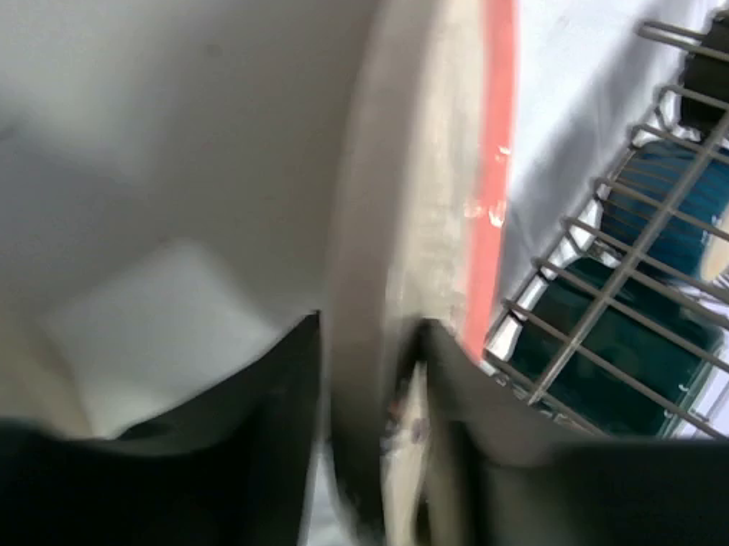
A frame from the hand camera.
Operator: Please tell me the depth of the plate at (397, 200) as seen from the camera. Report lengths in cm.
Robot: 10.4 cm
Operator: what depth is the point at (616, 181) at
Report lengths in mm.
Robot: 315 mm
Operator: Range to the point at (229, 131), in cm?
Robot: 16.6 cm
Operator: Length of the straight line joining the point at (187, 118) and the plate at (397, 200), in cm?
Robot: 7.9 cm
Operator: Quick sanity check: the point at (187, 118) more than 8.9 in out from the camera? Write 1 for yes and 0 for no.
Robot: 0
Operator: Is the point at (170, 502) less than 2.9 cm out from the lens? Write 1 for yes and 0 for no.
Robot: 0
